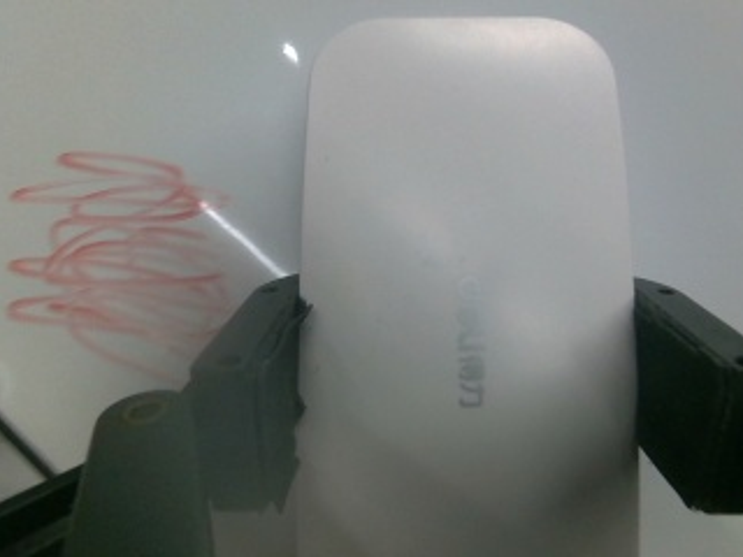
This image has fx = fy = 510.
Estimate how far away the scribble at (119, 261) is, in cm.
12.3
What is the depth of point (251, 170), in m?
0.125
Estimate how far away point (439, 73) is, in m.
0.092
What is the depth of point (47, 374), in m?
0.120
